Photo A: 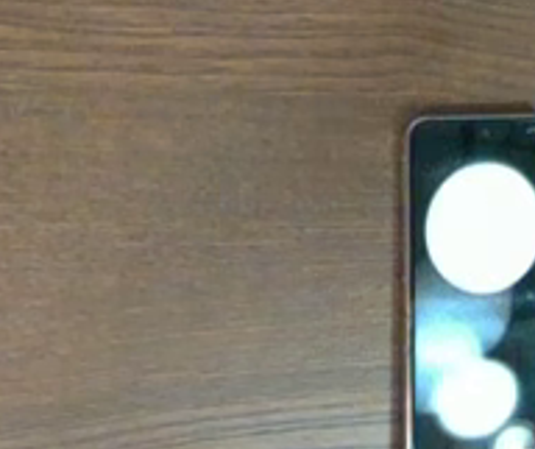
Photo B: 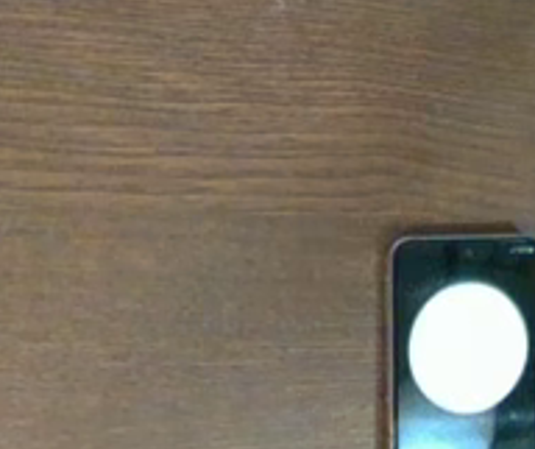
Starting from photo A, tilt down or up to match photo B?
up
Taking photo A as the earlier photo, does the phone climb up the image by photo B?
no
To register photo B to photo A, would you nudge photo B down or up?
up
